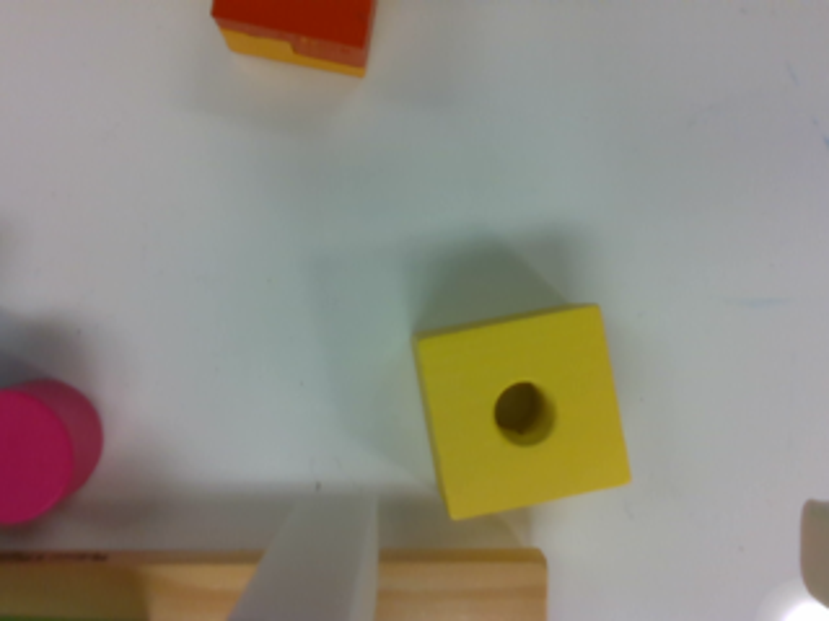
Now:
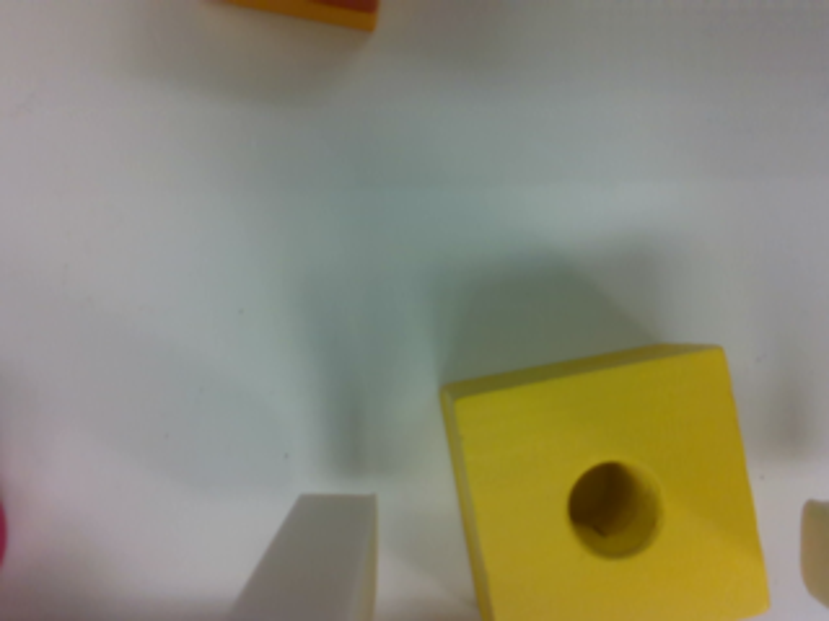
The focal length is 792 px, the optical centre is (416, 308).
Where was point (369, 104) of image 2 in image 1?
[360, 131]
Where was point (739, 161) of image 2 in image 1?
[627, 173]
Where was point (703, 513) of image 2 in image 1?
[584, 416]
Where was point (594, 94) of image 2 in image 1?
[523, 124]
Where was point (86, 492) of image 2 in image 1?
[160, 408]
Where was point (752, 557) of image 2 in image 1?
[617, 445]
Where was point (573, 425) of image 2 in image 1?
[498, 357]
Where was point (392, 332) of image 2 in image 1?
[377, 295]
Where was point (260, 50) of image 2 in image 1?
[281, 91]
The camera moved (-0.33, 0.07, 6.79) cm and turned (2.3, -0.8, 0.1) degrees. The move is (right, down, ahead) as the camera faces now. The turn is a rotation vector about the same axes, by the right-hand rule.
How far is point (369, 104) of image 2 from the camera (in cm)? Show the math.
In image 1: (360, 131)
Lens distortion: small
With the camera's turn undone = (360, 131) rotated by (-2.3, 0.8, -0.1) degrees = (371, 164)
Disparity in y = 164 - 104 = 60 px
Pixels from centre = 164 - 308 = -144 px
Depth = (focal length * move down - pixels from centre * move ahead) / disparity = (792 * 0.07 - (-144) * 6.79) / 60 = (55.44 - (-977.76)) / 60 = 1033.2 / 60 = 17.2 cm
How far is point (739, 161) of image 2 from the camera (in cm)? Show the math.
In image 1: (627, 173)
Lens distortion: small
With the camera's turn undone = (627, 173) rotated by (-2.3, 0.8, -0.1) degrees = (637, 205)
Disparity in x = 637 - 739 = -102 px
Pixels from centre = 637 - 416 = 221 px
Depth = (focal length * move right - pixels from centre * move ahead) / disparity = (792 * (-0.33) - 221 * 6.79) / (-102) = (-261.36 - 1500.59) / (-102) = -1761.95 / (-102) = 17.3 cm
